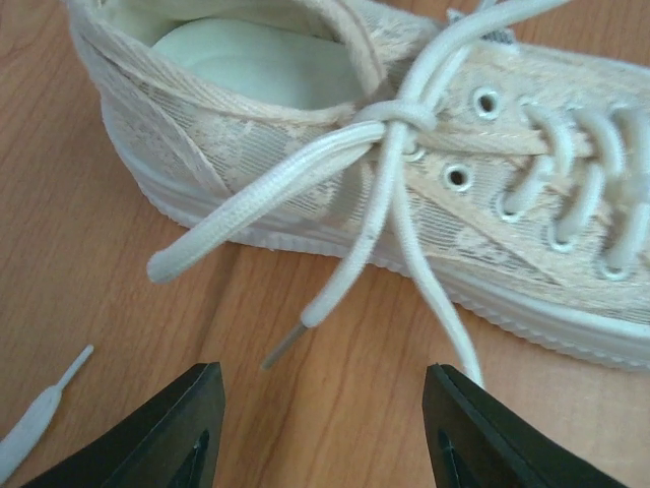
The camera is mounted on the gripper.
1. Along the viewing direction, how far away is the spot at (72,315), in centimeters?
approx. 15.6 centimeters
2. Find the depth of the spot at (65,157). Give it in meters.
approx. 0.171 meters
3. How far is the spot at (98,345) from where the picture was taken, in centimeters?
approx. 15.3 centimeters
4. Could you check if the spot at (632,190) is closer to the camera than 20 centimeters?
yes
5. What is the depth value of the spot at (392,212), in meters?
approx. 0.104 meters
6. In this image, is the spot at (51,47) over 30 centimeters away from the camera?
no
